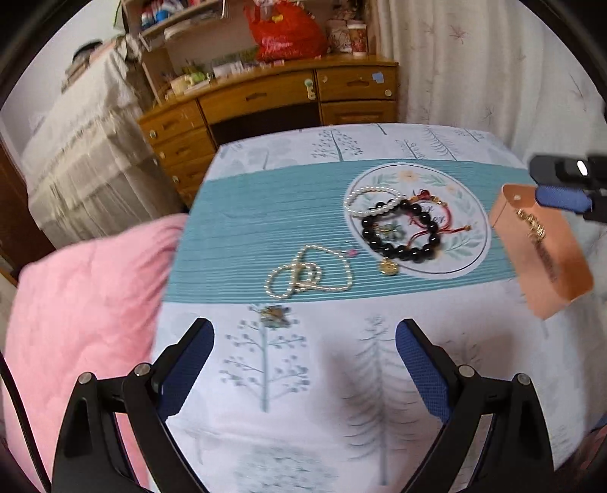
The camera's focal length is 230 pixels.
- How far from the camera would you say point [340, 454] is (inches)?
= 5.4
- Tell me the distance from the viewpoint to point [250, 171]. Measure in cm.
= 36.5
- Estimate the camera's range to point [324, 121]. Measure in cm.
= 86.9
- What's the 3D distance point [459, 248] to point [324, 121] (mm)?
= 863
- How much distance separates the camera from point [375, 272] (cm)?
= 22.7
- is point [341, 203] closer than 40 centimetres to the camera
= yes
